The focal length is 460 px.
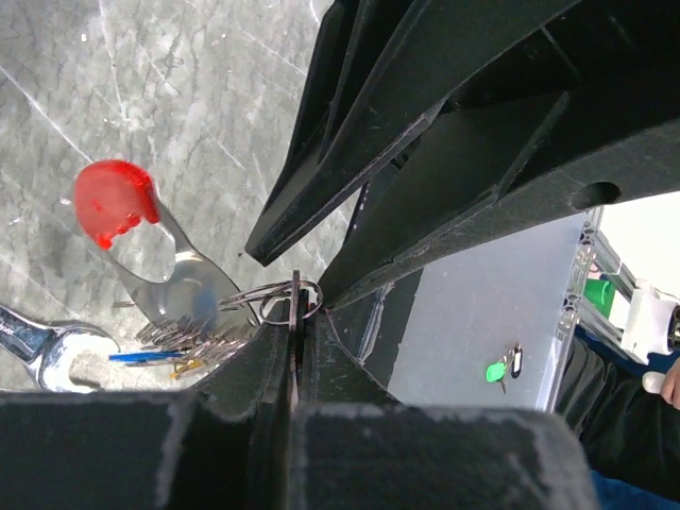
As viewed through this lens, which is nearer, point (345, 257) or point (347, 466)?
point (347, 466)

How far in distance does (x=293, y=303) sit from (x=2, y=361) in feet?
0.75

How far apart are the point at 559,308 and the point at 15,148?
0.76 m

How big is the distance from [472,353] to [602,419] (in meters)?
0.61

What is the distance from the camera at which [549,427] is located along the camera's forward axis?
0.03 metres

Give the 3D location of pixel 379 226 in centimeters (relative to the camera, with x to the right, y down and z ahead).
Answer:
(1.2, -0.8, 13.5)

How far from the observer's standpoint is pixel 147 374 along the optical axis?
313 mm

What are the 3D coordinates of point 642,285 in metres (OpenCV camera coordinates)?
(0.632, 0.064, 0.975)

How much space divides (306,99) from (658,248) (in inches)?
44.42

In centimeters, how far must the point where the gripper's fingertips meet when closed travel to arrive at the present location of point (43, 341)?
20.2

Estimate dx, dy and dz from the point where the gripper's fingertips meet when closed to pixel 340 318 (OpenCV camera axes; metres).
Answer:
(0.012, 0.041, 0.282)

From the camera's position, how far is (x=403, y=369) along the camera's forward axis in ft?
1.63

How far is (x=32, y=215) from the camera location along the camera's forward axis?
25.9 centimetres

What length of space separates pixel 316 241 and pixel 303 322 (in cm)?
28.3

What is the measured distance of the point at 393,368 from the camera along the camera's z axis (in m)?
0.49

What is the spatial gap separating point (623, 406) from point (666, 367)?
121mm

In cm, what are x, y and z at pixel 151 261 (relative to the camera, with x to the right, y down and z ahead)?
(-12.9, 0.5, 30.8)

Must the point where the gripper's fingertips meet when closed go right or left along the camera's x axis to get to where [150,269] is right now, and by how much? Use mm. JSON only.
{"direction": "left", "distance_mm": 118}

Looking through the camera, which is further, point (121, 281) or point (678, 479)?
point (678, 479)

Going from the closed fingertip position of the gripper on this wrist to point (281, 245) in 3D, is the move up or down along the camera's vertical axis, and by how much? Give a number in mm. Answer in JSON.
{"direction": "up", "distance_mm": 21}

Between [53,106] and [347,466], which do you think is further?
[53,106]

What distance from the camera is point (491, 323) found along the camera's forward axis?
0.62 metres

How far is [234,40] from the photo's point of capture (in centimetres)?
33.4

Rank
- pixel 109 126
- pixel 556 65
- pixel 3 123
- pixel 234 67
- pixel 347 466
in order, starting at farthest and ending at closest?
pixel 234 67, pixel 109 126, pixel 3 123, pixel 556 65, pixel 347 466

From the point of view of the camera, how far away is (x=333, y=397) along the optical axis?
76 millimetres

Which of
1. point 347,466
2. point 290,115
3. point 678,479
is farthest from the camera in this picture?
point 678,479

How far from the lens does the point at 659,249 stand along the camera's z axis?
1.01 meters
